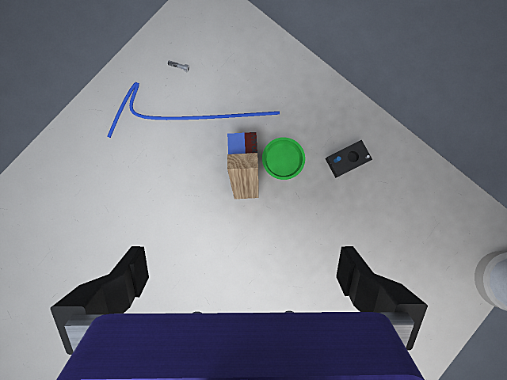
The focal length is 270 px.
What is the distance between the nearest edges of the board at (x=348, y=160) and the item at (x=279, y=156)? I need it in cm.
3.6

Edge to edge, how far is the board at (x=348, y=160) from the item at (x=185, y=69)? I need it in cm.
27.9

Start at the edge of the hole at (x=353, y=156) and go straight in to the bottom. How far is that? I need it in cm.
1.0

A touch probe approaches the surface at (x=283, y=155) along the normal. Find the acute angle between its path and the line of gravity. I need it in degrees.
0

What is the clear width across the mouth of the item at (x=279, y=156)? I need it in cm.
6.2

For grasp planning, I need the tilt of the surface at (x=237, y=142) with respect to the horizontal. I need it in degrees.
0

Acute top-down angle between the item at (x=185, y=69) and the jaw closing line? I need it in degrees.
18

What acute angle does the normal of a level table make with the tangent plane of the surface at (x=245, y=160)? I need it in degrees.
71

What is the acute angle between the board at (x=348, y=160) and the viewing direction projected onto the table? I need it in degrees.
67

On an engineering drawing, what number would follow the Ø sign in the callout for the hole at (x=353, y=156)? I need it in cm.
1.9

